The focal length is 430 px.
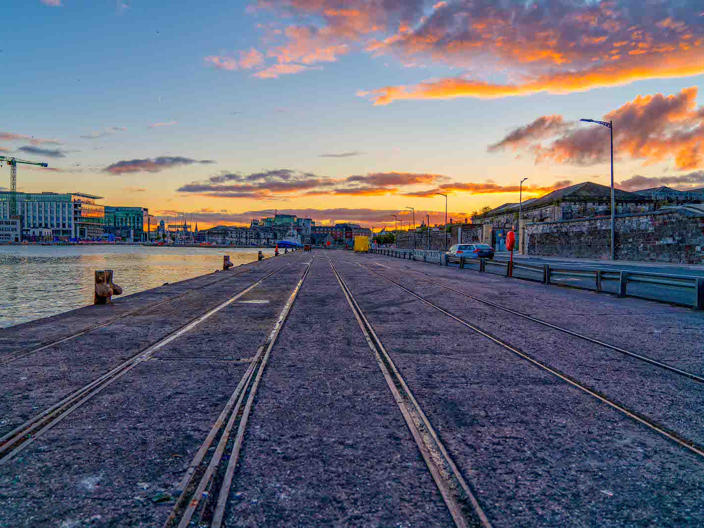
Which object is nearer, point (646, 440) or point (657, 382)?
point (646, 440)

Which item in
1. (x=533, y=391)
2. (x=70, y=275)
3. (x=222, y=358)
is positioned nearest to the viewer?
(x=533, y=391)

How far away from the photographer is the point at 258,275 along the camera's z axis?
1027 inches

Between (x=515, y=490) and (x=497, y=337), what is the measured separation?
18.4ft

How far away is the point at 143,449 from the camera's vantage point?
12.1 ft

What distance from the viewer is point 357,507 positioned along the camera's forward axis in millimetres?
2919

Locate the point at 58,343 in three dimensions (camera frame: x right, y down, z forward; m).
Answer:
(-5.48, 1.48, 7.73)

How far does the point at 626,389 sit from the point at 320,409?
3.86 metres

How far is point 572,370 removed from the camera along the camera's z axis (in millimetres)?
6272

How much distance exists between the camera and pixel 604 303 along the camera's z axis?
1335 cm

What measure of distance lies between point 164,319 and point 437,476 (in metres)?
8.78

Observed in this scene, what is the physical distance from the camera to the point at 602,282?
67.2ft

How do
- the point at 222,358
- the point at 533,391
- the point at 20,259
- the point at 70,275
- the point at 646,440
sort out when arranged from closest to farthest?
the point at 646,440 < the point at 533,391 < the point at 222,358 < the point at 70,275 < the point at 20,259

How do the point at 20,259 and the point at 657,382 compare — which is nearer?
the point at 657,382

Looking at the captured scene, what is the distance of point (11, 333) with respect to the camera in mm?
8734

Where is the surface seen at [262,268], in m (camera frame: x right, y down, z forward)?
(-7.13, 0.37, 33.64)

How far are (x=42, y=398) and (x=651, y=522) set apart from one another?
235 inches

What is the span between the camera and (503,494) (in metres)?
3.13

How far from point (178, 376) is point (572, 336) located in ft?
24.1

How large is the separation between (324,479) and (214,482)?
0.82m

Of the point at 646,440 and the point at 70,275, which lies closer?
the point at 646,440

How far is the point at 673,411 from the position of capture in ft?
15.8

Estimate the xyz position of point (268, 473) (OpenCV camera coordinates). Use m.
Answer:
(-0.66, 1.64, 3.31)
